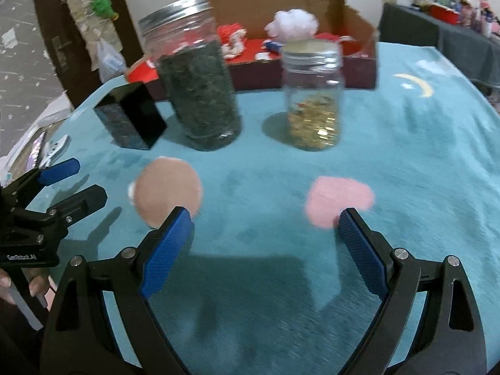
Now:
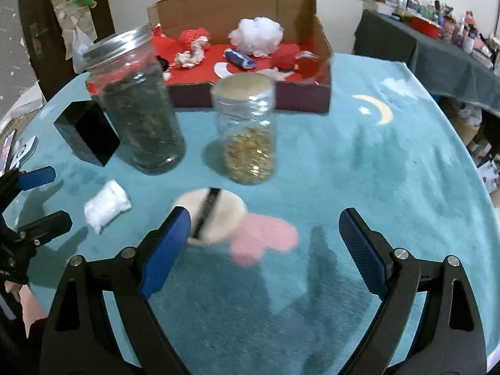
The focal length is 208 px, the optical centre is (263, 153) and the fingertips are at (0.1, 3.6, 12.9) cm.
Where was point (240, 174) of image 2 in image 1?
[306, 140]
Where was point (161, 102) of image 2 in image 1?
[222, 70]
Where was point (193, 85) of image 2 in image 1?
[245, 64]
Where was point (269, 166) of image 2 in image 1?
[335, 130]
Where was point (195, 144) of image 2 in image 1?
[252, 119]
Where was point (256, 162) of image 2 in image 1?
[322, 126]
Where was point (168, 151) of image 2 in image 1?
[227, 123]
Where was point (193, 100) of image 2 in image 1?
[244, 81]
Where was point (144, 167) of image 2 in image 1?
[200, 142]
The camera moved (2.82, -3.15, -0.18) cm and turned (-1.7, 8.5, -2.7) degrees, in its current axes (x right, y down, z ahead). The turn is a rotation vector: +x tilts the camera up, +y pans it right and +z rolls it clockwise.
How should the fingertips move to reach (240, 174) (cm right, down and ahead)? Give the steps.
In image 1: (306, 140)
Lens distortion: small
Without the rotation = (306, 140) rotated by (1.7, -8.5, 2.7) degrees = (275, 135)
Shift in y = 135 - 174 = -39 px
Pixels from centre = 135 - 153 = -18 px
Depth = (focal length * move down - pixels from centre * move ahead) / shift = (208 * (-3.15) - (-18) * (-0.18)) / (-39) = (-655.2 - 3.24) / (-39) = -658.44 / (-39) = 16.9 cm
Right of the camera = (x - centre x) * depth / focal length = (240 - 263) * 16.9 / 208 = -1.9 cm
Down from the camera = (y - centre y) * depth / focal length = (174 - 153) * 16.9 / 208 = 1.7 cm
From the fingertips = (right, down, depth) - fingertips = (-1.9, 1.7, 16.9) - (0.1, 3.6, 12.9) = (-2.0, -1.9, 4.0) cm
Would the fingertips close on that exact spot? no
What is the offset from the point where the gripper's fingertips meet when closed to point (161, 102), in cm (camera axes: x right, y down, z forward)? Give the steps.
In image 1: (222, 70)
Lens distortion: noticeable, but triangulation still works here
Without the rotation = (222, 70) rotated by (1.7, -8.5, 2.7) degrees = (192, 56)
Shift in y = 56 - 102 = -46 px
Pixels from centre = 56 - 153 = -97 px
Depth = (focal length * move down - pixels from centre * move ahead) / shift = (208 * (-3.15) - (-97) * (-0.18)) / (-46) = (-655.2 - 17.46) / (-46) = -672.66 / (-46) = 14.6 cm
Right of the camera: about -8.0 cm
Down from the camera: about -4.0 cm
From the fingertips = (right, down, depth) - fingertips = (-8.0, -4.0, 14.6) - (0.1, 3.6, 12.9) = (-8.1, -7.6, 1.7) cm
Would the fingertips close on that exact spot? no
